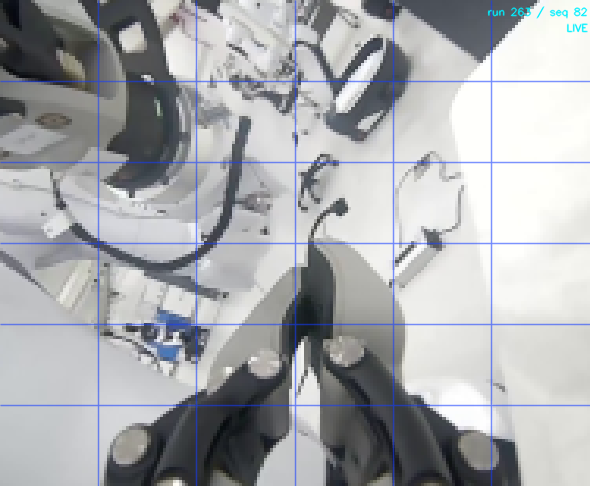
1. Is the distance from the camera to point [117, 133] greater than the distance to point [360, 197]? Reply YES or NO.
NO.
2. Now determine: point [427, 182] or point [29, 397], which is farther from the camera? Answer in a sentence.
As for point [427, 182] and point [29, 397], the farther away is point [427, 182].
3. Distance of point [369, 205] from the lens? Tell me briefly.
The depth at point [369, 205] is 2250 mm.
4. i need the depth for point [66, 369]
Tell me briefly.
Looking through the camera, point [66, 369] is about 350 mm away.
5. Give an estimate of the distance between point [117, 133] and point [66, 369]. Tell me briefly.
From point [117, 133] to point [66, 369] it is 305 mm.
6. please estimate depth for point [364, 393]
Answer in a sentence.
From where the picture was taken, point [364, 393] is about 75 mm away.
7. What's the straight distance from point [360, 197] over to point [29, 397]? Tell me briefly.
Straight-line distance, point [360, 197] to point [29, 397]: 2266 mm.
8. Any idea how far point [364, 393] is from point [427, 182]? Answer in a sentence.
The vector from point [364, 393] to point [427, 182] has a length of 1845 mm.
